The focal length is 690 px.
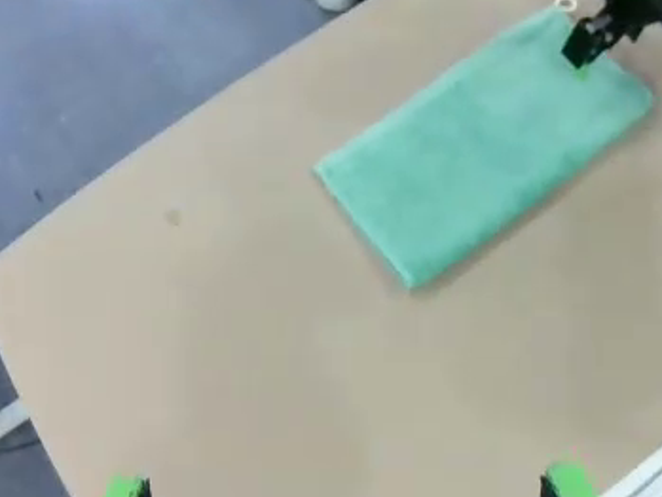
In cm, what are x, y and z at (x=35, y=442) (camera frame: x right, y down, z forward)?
(-76.7, 49.0, 161.7)

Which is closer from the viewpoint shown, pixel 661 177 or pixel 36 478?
pixel 661 177

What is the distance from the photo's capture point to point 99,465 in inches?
26.52

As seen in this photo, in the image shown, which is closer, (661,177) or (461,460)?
(461,460)

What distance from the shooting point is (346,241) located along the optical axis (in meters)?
0.713

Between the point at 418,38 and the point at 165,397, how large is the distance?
0.491 meters

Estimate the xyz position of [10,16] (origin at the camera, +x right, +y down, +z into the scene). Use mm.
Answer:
(-1065, -788, 2045)

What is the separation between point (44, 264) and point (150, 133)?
112.9 cm

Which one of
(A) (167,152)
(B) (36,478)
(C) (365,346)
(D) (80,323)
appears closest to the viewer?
(C) (365,346)

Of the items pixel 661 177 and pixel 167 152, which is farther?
pixel 167 152

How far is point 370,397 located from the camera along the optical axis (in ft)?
2.168

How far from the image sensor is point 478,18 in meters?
0.777

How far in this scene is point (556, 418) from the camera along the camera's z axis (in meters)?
0.630

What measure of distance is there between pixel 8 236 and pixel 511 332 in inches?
61.85

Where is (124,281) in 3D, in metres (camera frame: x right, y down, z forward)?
(-0.227, 0.034, 0.733)

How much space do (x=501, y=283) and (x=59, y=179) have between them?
149.1 centimetres

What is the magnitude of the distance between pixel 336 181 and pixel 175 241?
0.187 meters

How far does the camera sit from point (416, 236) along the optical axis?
0.704 metres

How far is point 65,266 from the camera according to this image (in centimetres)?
74.9

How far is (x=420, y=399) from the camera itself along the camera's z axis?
2.145ft

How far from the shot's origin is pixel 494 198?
2.314ft

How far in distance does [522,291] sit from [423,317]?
0.103 m

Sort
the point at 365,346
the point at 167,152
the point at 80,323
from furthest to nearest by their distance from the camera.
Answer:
1. the point at 167,152
2. the point at 80,323
3. the point at 365,346
